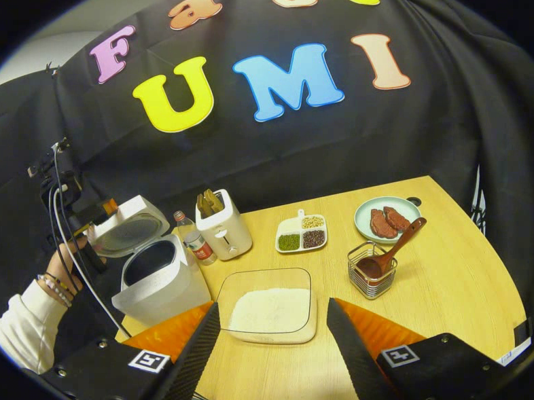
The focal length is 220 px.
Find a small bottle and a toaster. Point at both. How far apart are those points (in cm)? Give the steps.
Small bottle: at (193, 240), depth ≈ 63.8 cm
Toaster: at (224, 227), depth ≈ 61.9 cm
Gap in the image plane ≈ 11.4 cm
Depth gap = 63.8 - 61.9 = 1.9 cm
Distance = √(gap in the image plane² + depth gap²) = √(11.4² + 1.9²) = 11.6 cm
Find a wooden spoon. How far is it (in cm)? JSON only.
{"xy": [410, 233], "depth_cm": 31.8}
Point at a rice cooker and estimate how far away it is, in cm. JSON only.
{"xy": [153, 278], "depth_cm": 42.5}
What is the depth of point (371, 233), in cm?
56.8
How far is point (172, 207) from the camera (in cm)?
95.3
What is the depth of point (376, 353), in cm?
7.2
